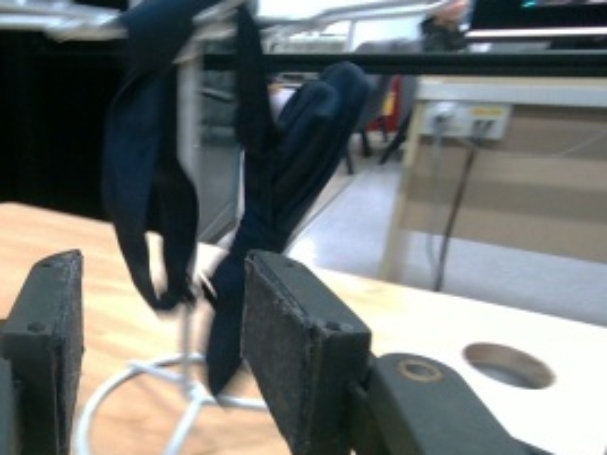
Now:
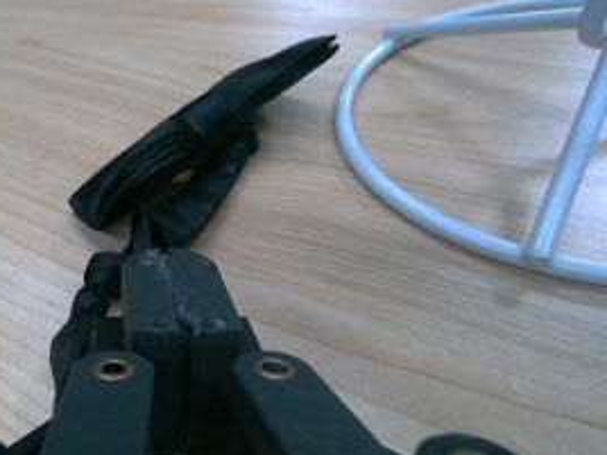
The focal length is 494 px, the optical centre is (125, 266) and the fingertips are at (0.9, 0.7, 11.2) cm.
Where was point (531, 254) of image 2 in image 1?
out of view
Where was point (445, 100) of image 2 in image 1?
[146, 412]
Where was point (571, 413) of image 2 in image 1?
out of view
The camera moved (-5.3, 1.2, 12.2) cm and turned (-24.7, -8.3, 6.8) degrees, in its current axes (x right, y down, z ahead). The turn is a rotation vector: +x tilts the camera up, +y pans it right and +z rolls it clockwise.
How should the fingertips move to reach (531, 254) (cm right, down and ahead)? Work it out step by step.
In image 1: out of view, so can't triangulate
Depth ≈ 11.7 cm
Right of the camera = (x − centre x) × depth ÷ focal length = (531 − 125) × 11.7 ÷ 494 = 9.6 cm
Down from the camera = (y − centre y) × depth ÷ focal length = (254 − 266) × 11.7 ÷ 494 = -0.3 cm
Offset = (right, down, depth) − fingertips = (9.6, -0.3, 11.7) − (0.9, 0.7, 11.2) = (8.7, -1.0, 0.5) cm
Between the fingers? no
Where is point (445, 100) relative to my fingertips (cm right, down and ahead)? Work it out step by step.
In image 1: (146, 412)
Lens distortion: small
Corrected for the turn = (146, 412) rotated by (24.7, 8.3, -6.8) degrees = (222, 187)
Disparity in x = 222 − 445 = -223 px
Pixels from centre = 222 − 125 = 97 px
Depth = (focal length × move right − pixels from centre × move ahead) ÷ disparity = (494 × (-5.3) − 97 × 12.2) ÷ (-223) = (-2618.2 − 1183.4) ÷ (-223) = -3801.6 ÷ (-223) = 17.0 cm
Right of the camera = (x − centre x) × depth ÷ focal length = (445 − 125) × 17.0 ÷ 494 = 11.0 cm
Down from the camera = (y − centre y) × depth ÷ focal length = (100 − 266) × 17.0 ÷ 494 = -5.7 cm
Offset = (right, down, depth) − fingertips = (11.0, -5.7, 17.0) − (0.9, 0.7, 11.2) = (10.1, -6.4, 5.8) cm
Between the fingers? no
